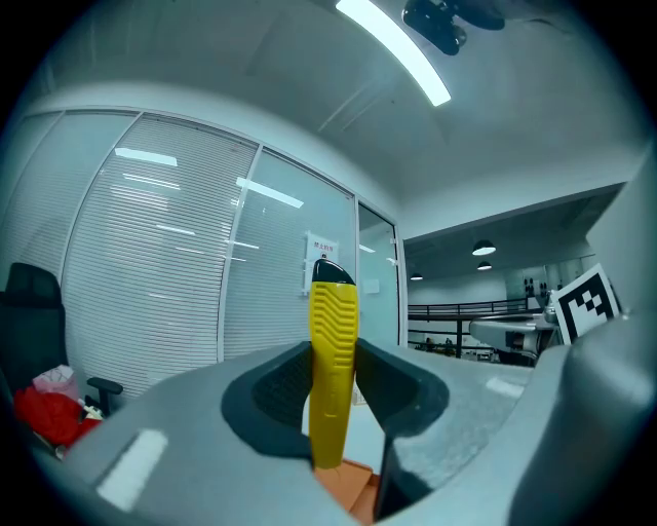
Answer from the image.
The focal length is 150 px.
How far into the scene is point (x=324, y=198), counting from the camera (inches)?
52.9 inches or so.
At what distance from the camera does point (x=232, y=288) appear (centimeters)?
I'd say 79.8 centimeters.
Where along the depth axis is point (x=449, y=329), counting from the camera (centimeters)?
About 390.3 centimeters from the camera.
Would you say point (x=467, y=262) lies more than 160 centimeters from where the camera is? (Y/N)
Y.
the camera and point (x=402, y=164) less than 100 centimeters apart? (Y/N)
N.
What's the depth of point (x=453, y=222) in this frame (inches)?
I'd estimate 65.1 inches.
